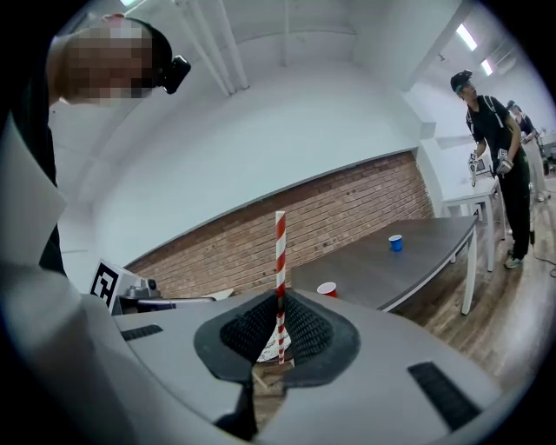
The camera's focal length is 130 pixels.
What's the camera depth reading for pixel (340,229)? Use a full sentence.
From where the picture was taken, pixel (340,229) is about 118.9 centimetres away.
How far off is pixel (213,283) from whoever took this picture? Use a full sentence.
Pixel (213,283) lies at roughly 125.4 centimetres from the camera.
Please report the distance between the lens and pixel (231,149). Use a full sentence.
From the lens, pixel (231,149) is about 113.4 centimetres away.
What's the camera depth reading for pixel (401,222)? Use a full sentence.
The camera's distance to pixel (401,222) comes out to 103.0 centimetres.
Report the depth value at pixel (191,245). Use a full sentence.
The z-distance from the camera to pixel (191,245) is 128.4 centimetres.
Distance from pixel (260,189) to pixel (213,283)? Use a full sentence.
Pixel (213,283) and pixel (260,189) are 109.8 centimetres apart.
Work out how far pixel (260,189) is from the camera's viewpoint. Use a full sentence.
The z-distance from the camera to pixel (260,189) is 110.8 centimetres.
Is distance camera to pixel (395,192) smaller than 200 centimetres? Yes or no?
yes
